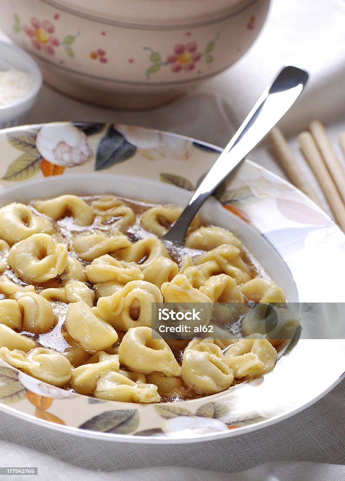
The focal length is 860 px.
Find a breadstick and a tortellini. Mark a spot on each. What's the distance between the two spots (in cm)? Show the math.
Breadstick: at (291, 164), depth ≈ 61.4 cm
Tortellini: at (125, 389), depth ≈ 41.9 cm
Gap in the image plane ≈ 16.7 cm
Depth gap = 61.4 - 41.9 = 19.5 cm
Total distance = √(gap in the image plane² + depth gap²) = √(16.7² + 19.5²) = 25.7 cm
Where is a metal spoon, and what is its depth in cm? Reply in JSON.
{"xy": [243, 141], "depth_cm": 54.0}
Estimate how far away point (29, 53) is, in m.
0.593
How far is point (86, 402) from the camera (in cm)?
40.6
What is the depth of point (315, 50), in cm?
70.0
